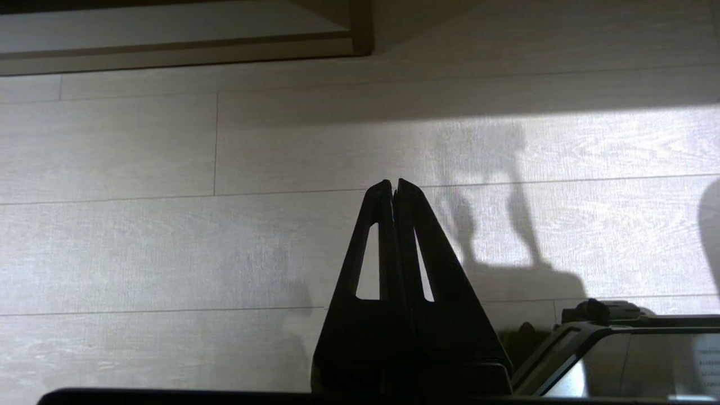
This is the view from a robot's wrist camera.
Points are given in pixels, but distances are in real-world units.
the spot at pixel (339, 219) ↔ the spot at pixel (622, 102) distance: 53.6 cm
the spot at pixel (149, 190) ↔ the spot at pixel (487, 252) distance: 60.8 cm
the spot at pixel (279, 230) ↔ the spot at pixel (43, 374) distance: 47.9 cm
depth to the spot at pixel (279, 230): 64.0 cm
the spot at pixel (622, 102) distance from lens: 63.8 cm
